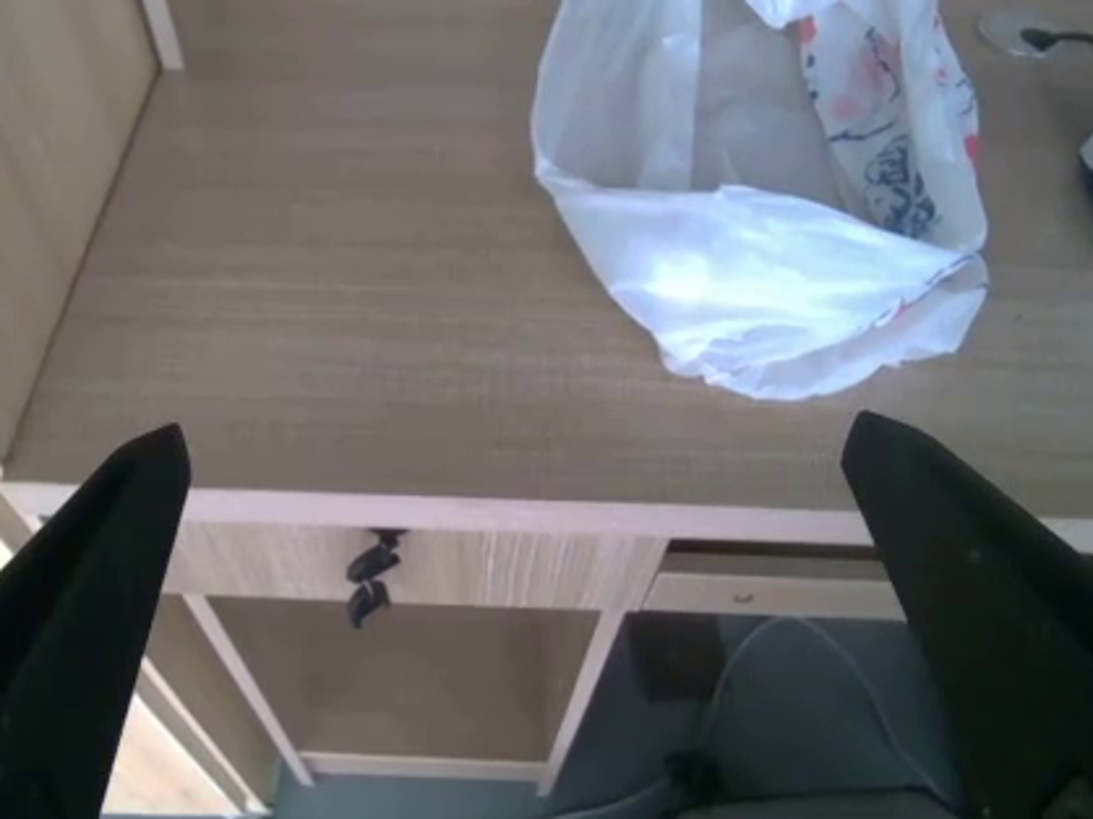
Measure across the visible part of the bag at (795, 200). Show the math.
True size: about 20.2 cm
Edge pixels: (551, 200), (982, 200)
Apparent size = 982 - 551 = 431 px
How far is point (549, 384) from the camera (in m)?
0.42
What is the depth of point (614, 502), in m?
0.38
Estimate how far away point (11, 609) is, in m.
0.09
